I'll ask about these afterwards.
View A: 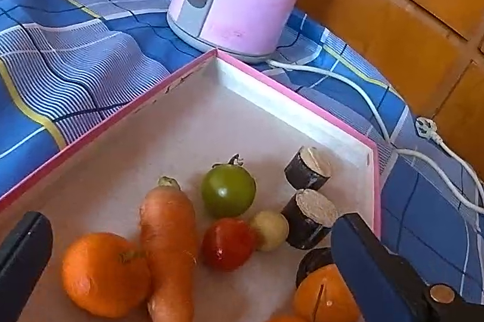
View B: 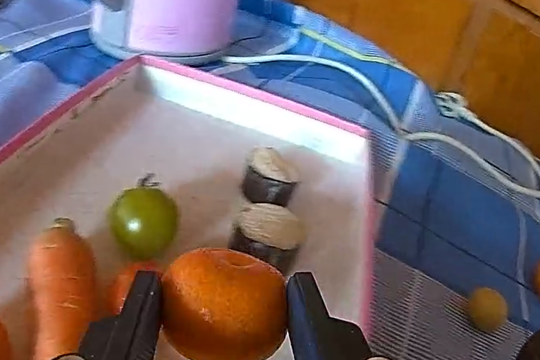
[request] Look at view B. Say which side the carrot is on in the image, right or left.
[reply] left
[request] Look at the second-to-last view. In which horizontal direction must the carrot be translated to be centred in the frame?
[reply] right
